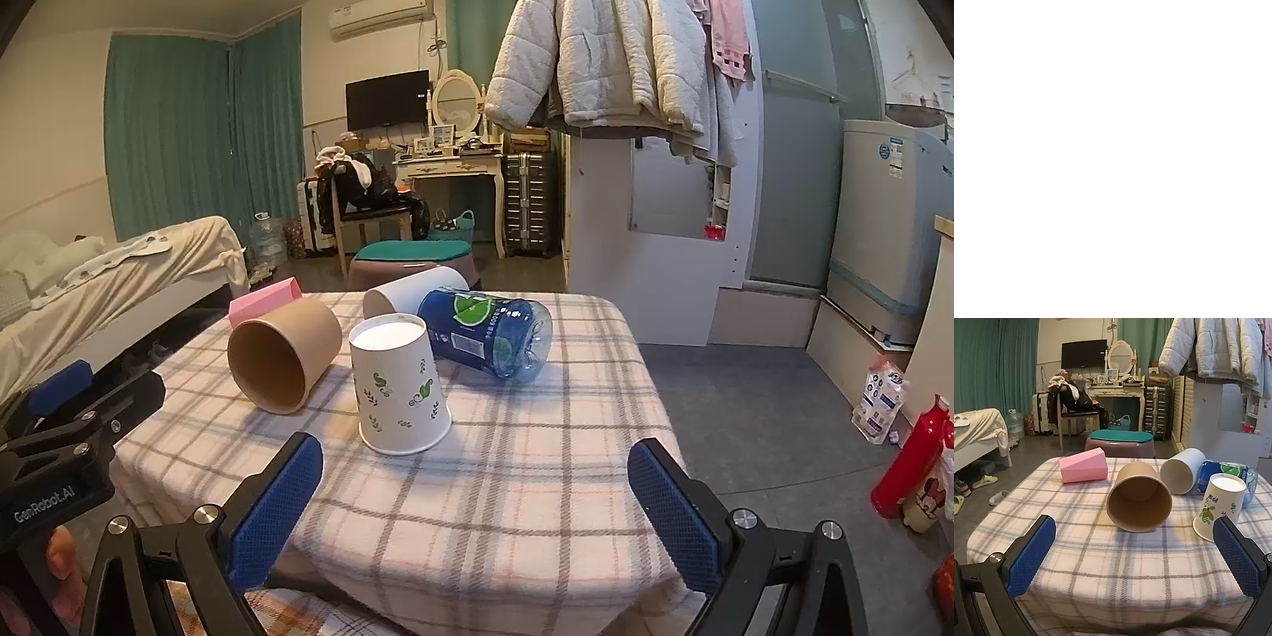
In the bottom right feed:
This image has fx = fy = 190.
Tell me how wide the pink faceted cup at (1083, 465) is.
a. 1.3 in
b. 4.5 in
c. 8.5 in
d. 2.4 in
d
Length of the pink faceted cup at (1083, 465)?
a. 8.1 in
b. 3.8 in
b
